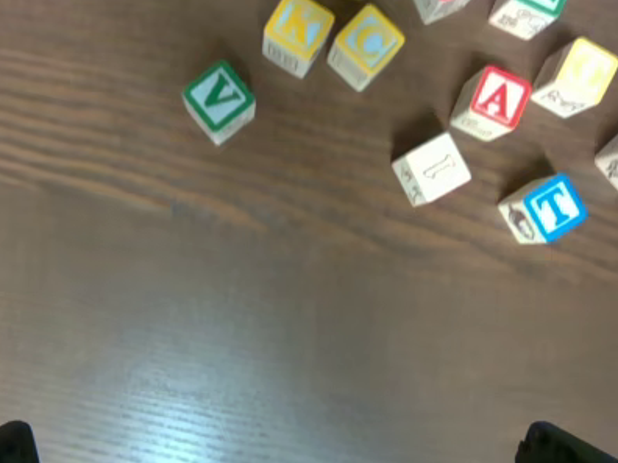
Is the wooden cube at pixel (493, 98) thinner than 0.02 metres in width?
No.
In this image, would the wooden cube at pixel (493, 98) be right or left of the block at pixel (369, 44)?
Right.
